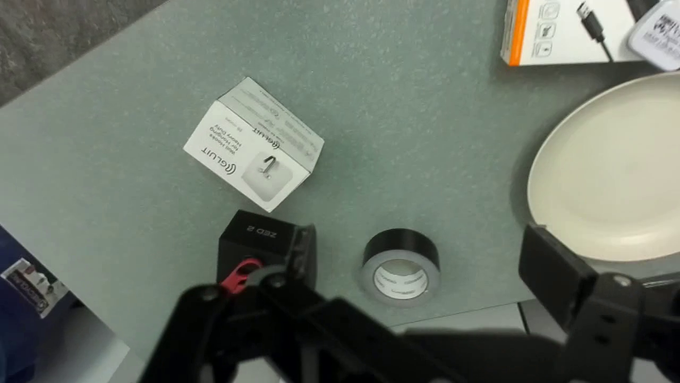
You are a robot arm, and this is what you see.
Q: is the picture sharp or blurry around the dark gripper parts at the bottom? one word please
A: blurry
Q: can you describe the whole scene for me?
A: a grey-green tabletop is seen from above with a small white box, a black box, a roll of tape and a cream plate on it. part of a white box with an orange edge shows at the top right. dark gripper parts stick into view along the bottom.
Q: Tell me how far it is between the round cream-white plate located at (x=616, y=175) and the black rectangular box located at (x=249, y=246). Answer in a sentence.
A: The round cream-white plate located at (x=616, y=175) and the black rectangular box located at (x=249, y=246) are 48.9 centimeters apart.
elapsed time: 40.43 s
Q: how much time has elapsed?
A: 40.43 seconds
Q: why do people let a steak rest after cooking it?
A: resting helps the meat hold on to its juices when you cut it.
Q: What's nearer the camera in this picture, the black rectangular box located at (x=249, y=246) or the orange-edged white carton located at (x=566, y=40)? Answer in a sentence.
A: Measured from the camera, the closer of the black rectangular box located at (x=249, y=246) and the orange-edged white carton located at (x=566, y=40) is the orange-edged white carton.
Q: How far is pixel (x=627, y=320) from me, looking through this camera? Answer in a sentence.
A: The distance between the lens and pixel (x=627, y=320) is 9.0 centimeters.
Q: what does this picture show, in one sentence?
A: it shows a tabletop with a few boxes, a roll of tape and a plate, seen from above past a dark gripper.
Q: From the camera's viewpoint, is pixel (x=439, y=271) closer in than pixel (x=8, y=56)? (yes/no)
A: Yes
